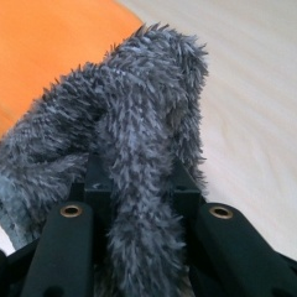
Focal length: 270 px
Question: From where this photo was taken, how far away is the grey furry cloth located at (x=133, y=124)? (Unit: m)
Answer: 0.083

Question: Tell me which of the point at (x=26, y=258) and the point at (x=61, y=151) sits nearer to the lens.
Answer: point at (x=26, y=258)

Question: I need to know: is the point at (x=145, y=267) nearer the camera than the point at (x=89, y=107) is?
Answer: yes

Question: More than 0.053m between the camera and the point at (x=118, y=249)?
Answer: yes

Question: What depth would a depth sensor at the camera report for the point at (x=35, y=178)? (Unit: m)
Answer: 0.086

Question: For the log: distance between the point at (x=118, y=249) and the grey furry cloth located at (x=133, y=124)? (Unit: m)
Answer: 0.036

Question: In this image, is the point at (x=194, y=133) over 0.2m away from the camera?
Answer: no

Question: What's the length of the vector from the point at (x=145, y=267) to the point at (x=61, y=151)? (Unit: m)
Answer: 0.051

